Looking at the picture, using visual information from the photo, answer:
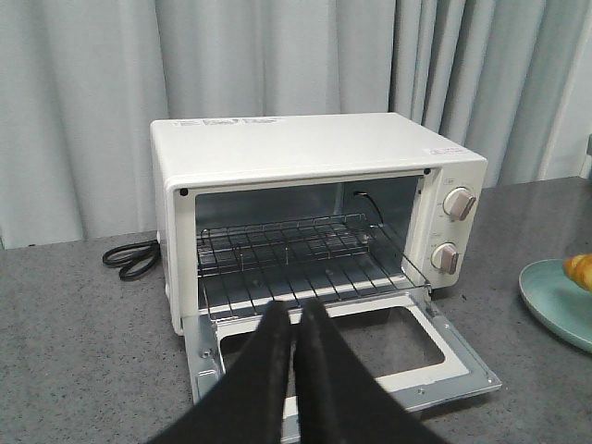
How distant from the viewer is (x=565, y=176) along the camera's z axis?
1061mm

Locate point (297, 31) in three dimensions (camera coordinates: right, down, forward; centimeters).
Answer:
(0.1, -25.4, 67.9)

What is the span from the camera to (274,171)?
1.469 ft

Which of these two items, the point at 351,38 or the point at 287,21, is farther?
the point at 351,38

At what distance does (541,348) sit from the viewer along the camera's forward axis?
0.547 metres

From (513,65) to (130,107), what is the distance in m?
0.711

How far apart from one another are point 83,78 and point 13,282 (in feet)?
0.929

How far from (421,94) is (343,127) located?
0.298m

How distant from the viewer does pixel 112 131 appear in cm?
66.1

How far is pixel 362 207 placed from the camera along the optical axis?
0.668 m

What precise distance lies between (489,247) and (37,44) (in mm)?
720

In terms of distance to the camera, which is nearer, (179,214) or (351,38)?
(179,214)

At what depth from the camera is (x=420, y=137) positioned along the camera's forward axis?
1.928 feet

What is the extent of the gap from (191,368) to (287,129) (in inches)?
11.93

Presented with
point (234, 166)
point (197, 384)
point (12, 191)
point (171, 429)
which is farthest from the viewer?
point (12, 191)

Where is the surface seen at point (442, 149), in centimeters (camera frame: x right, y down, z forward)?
(17.3, -6.4, 54.3)

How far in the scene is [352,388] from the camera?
0.074 meters

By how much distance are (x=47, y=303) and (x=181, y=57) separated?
375 mm

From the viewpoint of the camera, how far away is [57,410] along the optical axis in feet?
1.410

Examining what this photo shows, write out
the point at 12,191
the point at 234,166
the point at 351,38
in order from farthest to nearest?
1. the point at 351,38
2. the point at 12,191
3. the point at 234,166

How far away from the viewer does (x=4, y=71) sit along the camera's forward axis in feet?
1.875

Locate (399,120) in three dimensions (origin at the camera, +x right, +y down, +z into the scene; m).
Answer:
(0.148, -0.119, 0.658)

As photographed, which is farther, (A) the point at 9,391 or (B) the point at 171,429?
(A) the point at 9,391
